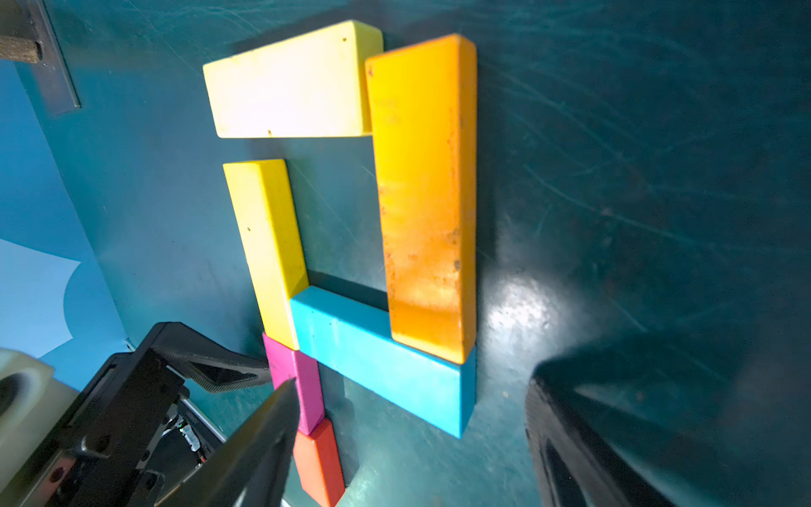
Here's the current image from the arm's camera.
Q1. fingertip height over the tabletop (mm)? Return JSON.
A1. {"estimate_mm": 26}

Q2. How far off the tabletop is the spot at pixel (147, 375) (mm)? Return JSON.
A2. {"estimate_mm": 56}

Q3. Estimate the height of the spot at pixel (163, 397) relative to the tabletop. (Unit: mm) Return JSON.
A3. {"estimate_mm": 52}

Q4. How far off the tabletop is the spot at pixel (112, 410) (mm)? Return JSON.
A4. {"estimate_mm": 75}

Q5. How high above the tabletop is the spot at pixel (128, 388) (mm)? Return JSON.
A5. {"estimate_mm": 66}

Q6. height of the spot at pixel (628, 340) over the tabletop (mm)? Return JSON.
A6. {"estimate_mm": 0}

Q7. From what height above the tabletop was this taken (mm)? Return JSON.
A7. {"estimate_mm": 86}

